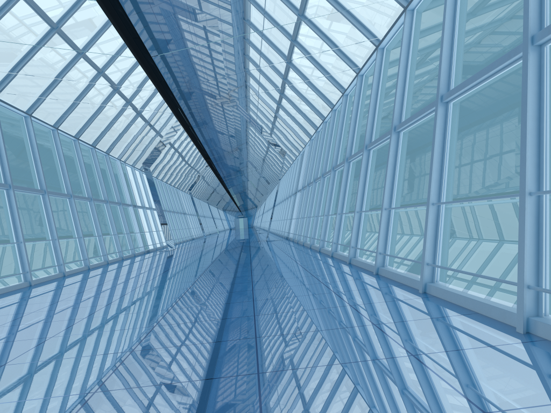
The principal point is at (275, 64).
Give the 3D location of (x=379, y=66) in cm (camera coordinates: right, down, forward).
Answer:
(236, 5, 1031)

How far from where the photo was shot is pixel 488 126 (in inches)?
1384

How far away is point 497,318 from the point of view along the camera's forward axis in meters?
3.65

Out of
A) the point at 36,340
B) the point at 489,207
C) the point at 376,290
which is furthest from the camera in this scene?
the point at 489,207

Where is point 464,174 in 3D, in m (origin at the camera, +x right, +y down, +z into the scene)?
(12.74, 7.40, 30.68)

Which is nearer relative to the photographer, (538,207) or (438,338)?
(438,338)

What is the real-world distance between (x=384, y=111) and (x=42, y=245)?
22.6 m

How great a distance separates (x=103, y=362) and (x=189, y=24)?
13.9 ft

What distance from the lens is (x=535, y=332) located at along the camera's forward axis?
3182mm

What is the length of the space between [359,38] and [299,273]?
465cm

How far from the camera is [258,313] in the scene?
478 centimetres

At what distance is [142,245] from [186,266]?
11.5m

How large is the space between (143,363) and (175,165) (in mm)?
19573

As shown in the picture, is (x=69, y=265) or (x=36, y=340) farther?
(x=69, y=265)

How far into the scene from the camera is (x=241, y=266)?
10193 mm

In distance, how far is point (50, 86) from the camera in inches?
386

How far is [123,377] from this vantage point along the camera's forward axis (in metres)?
3.06

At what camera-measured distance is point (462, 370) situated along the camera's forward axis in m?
2.62

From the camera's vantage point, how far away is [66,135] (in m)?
16.4

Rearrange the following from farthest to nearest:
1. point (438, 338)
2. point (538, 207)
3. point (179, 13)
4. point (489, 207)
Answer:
1. point (489, 207)
2. point (179, 13)
3. point (538, 207)
4. point (438, 338)

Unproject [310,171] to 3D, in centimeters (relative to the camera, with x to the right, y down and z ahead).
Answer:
(147, 454, 1929)

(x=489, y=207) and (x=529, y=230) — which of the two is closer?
(x=529, y=230)

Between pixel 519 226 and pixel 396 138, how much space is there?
4.21m
